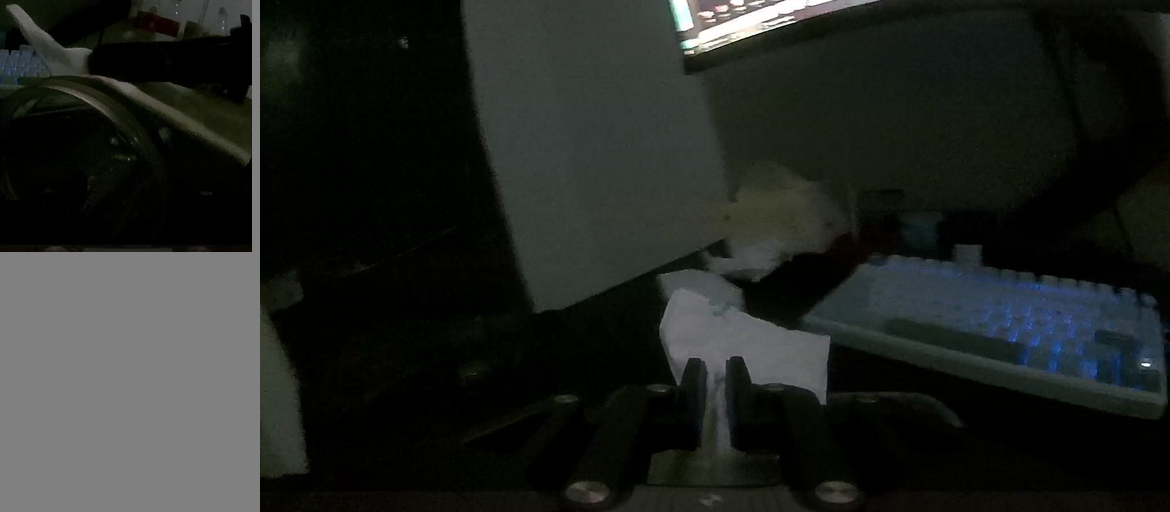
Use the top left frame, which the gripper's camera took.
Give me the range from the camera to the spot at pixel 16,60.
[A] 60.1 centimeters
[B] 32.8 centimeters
B
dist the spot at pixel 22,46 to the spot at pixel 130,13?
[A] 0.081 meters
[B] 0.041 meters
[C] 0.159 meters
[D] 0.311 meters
D
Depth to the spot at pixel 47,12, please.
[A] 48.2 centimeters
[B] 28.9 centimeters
A
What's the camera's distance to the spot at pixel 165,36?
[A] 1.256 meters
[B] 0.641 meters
B
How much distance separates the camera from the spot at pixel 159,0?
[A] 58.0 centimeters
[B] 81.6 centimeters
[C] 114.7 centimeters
A
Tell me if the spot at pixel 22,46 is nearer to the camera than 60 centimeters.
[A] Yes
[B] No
A
